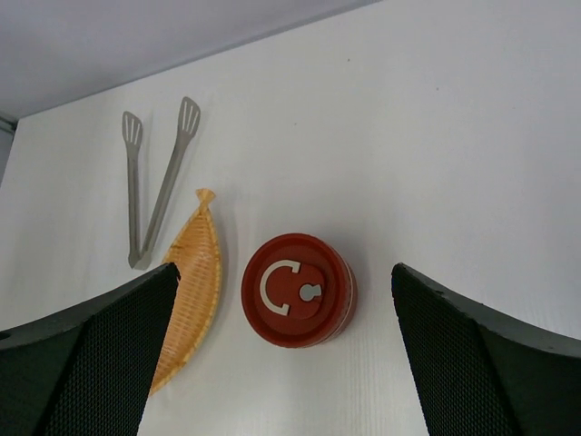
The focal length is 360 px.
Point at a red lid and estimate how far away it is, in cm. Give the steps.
Position in the image: (300, 286)
Edge pixels: (257, 332), (336, 253)
Apparent size = √((336 − 257)² + (332 − 253)²) = 112 px
True size ≈ 11.3 cm
Distance from the camera = focal length × true size ÷ apparent size = 360 × 11.3 ÷ 112 = 36.3 cm
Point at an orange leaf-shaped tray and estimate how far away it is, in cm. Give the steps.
Position in the image: (194, 250)
Edge pixels: (182, 367), (200, 188)
Apparent size = √((200 − 182)² + (367 − 188)²) = 180 px
True size ≈ 21.6 cm
Distance from the camera = focal length × true size ÷ apparent size = 360 × 21.6 ÷ 180 = 43.2 cm
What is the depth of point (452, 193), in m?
0.389
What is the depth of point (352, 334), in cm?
38.5
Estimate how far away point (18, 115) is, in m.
0.814
